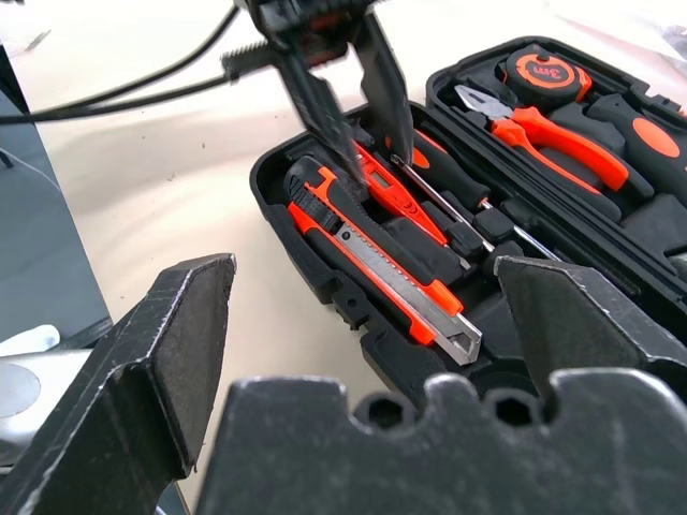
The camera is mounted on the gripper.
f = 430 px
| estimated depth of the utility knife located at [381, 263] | 23.5 cm. |
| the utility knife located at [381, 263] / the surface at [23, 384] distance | 35.4 cm. |
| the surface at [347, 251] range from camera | 24.3 cm. |
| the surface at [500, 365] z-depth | 20.8 cm. |
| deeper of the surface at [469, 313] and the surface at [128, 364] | The surface at [469, 313]. |
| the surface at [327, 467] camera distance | 4.2 cm. |
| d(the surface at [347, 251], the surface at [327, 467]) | 20.2 cm. |
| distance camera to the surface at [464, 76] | 33.3 cm. |
